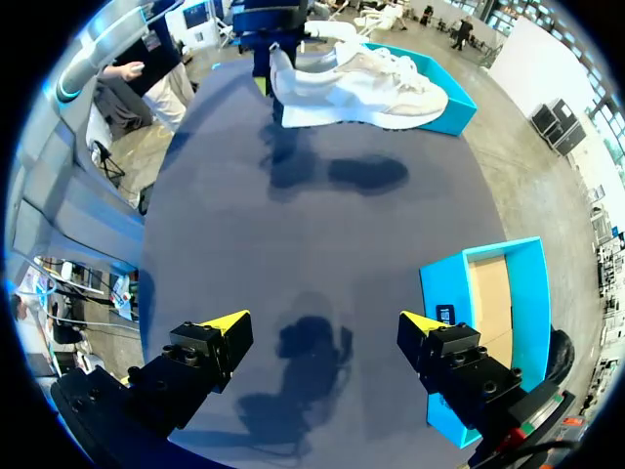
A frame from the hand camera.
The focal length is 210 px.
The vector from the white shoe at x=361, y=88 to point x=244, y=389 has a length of 53.3 cm.
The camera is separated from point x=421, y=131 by 51.1 cm.
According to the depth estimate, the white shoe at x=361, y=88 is 21.6 cm from the camera.
